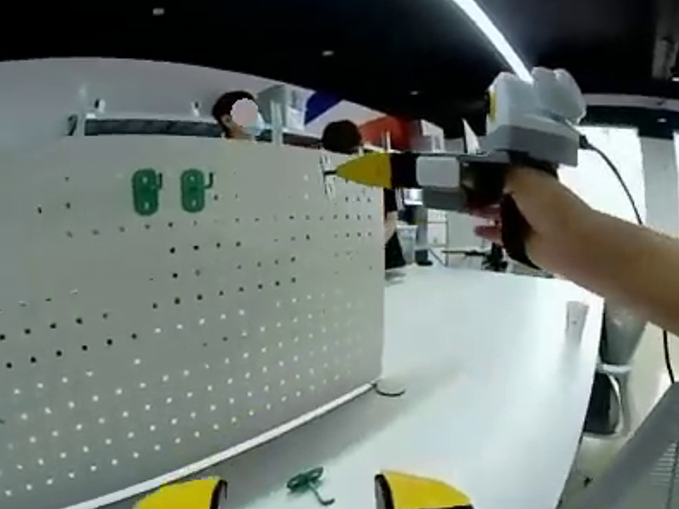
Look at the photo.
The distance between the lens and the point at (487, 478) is 33.1 centimeters.
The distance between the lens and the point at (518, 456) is 36.5 centimeters.
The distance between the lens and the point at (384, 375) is 63.2 centimeters.
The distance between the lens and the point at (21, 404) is 20.8 centimeters.
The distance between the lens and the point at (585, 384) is 54.3 centimeters.
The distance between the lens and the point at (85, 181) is 25.9 centimeters.
